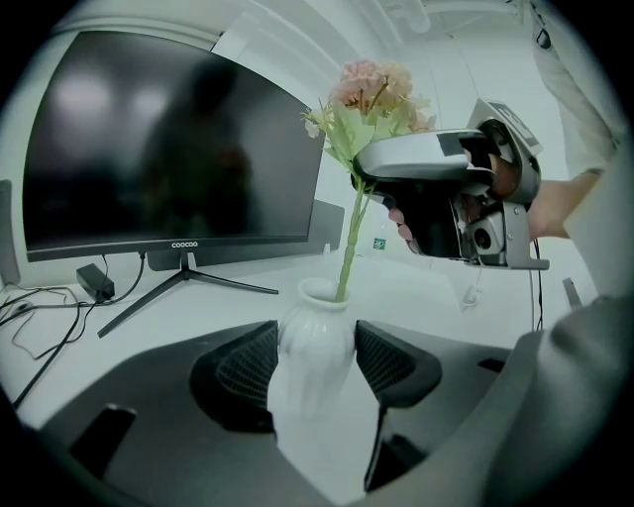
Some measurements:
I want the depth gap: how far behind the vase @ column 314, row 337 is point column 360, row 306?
My estimate is 9.2 inches.
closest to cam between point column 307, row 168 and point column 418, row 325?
Point column 418, row 325 is nearer the lens.
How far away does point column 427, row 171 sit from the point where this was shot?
Around 3.2 inches.
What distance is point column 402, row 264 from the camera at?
The camera is 30.2 inches from point column 402, row 264.
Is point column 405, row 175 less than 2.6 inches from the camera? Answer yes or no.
no
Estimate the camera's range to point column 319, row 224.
26.2 inches or so.
